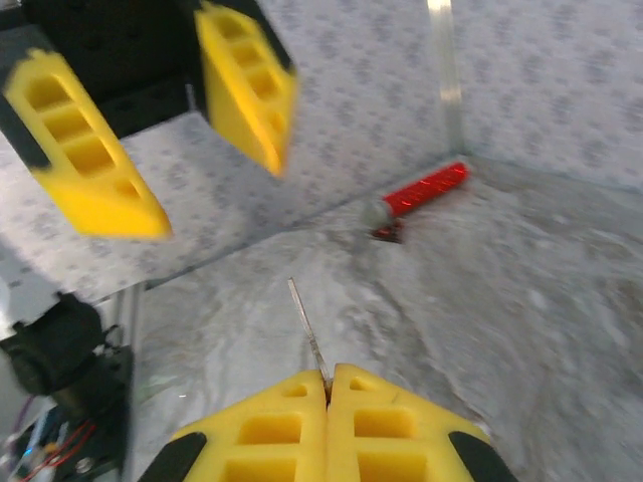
farther item, pixel [587, 46] vs pixel [133, 391]	pixel [587, 46]
depth reading for pixel [463, 317]	43.6 cm
d(pixel [587, 46], pixel [133, 391])	77.8 cm
greater camera distance (pixel [507, 455], pixel [324, 57])	pixel [324, 57]
